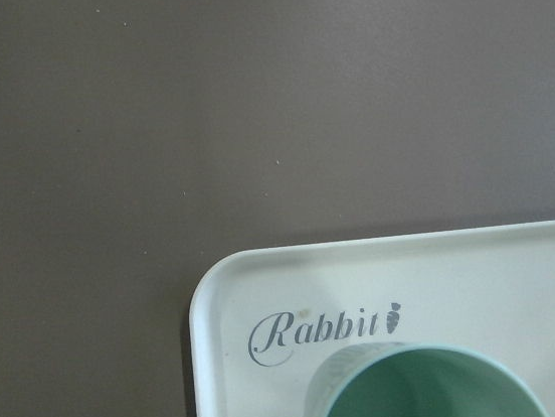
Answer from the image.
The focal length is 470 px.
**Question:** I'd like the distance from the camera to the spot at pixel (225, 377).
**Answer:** The camera is 0.251 metres from the spot at pixel (225, 377).

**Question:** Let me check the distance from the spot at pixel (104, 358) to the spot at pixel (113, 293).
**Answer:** Roughly 0.034 metres.

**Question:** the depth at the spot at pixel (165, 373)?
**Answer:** Approximately 0.250 metres.

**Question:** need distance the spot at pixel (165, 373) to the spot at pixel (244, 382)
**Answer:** My estimate is 0.043 metres.

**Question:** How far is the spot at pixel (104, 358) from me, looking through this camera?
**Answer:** Roughly 0.248 metres.

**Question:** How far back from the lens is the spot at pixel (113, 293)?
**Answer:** Somewhere near 0.253 metres.

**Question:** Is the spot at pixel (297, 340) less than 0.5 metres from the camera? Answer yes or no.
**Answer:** yes

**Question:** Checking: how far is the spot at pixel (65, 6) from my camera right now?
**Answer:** Roughly 0.270 metres from the viewpoint.

